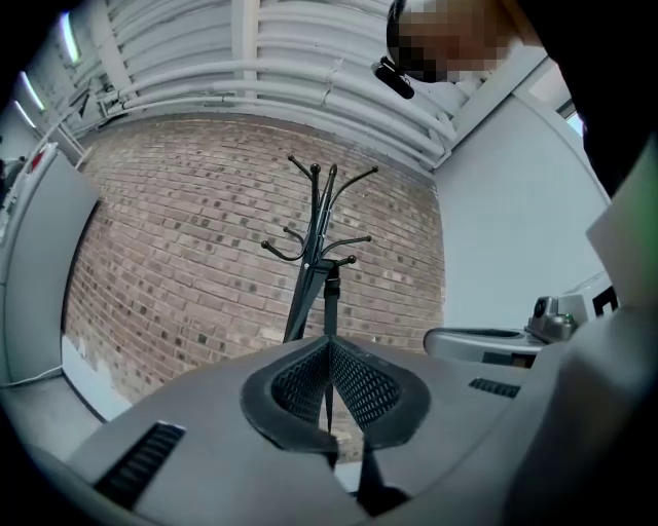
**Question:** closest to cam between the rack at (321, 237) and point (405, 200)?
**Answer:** The rack at (321, 237) sits closer.

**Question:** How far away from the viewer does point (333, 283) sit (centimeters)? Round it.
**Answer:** 39 cm, roughly.

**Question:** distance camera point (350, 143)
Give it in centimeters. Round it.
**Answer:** About 106 cm.

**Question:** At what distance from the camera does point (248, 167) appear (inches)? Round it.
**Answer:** It's roughly 31 in from the lens.

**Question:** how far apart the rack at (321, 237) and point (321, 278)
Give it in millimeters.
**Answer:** Just about 123 mm.

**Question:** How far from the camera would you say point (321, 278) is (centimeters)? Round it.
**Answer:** Maybe 39 cm.

